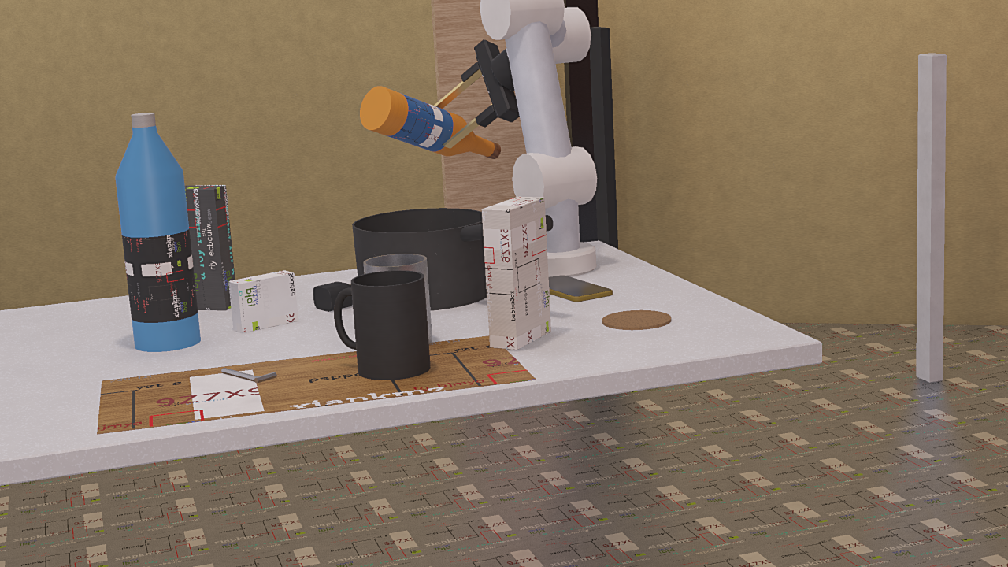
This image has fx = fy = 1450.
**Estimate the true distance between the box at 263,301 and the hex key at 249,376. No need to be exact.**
about 0.3 m

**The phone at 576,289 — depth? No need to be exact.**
about 2.1 m

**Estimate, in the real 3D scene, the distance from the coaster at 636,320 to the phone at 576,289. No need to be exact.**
about 0.2 m

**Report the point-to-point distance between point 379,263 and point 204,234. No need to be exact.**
about 0.4 m

